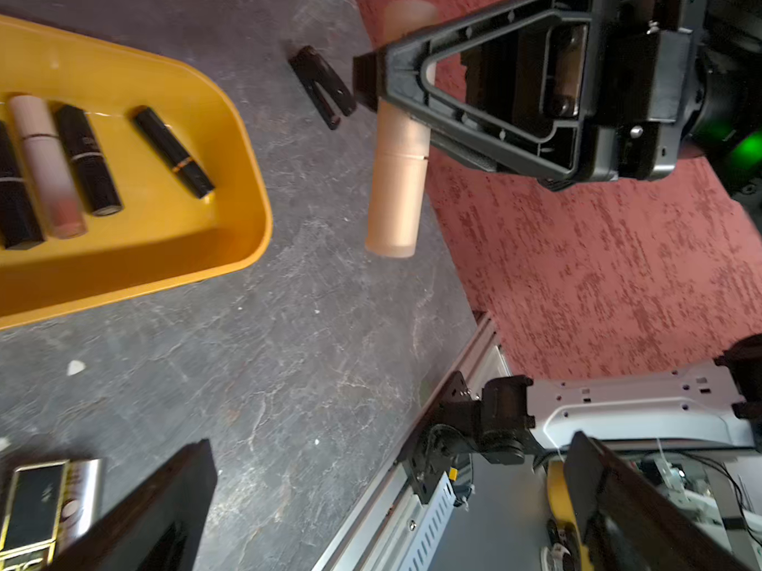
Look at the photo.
finger alignment to the peach lipstick at (393,178) (cm; use signs: + is right and up): 0.1, 4.6
side offset from the gripper to the storage box at (260,230) (cm; count right as positive): -11.3
remaining gripper advance to the storage box at (260,230) (cm): 23.4
the peach lipstick at (393,178) distance along gripper axis (cm): 7.4
